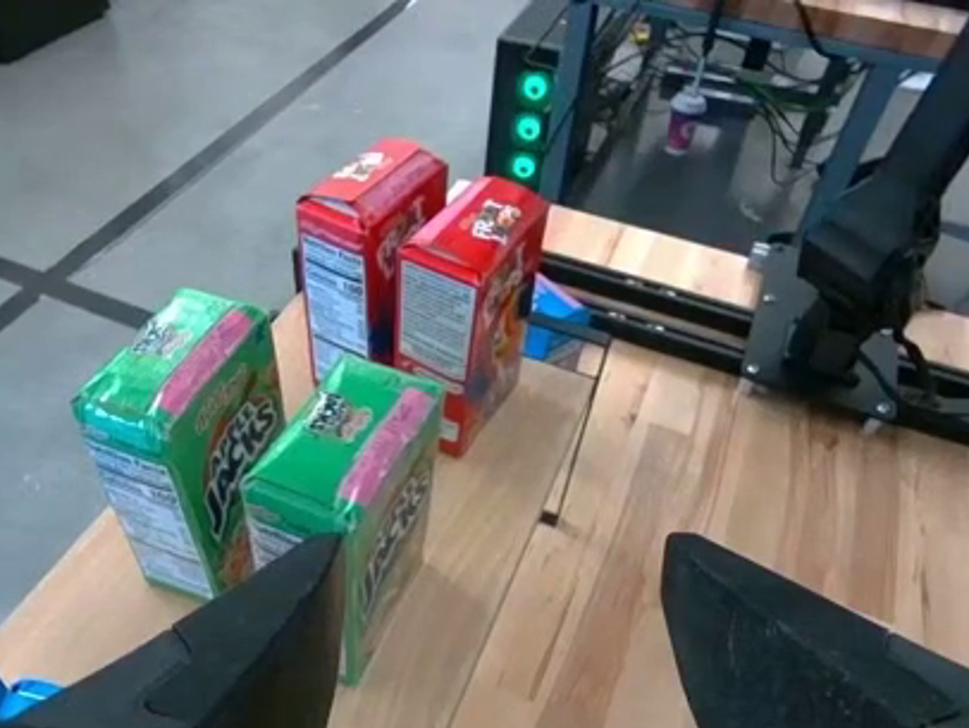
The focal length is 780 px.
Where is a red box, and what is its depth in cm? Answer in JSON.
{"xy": [368, 206], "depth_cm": 34.9}
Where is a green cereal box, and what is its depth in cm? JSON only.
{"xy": [182, 416], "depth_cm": 26.8}
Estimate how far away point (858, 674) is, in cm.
6.6
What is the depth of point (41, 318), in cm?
195.4
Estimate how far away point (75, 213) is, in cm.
227.2
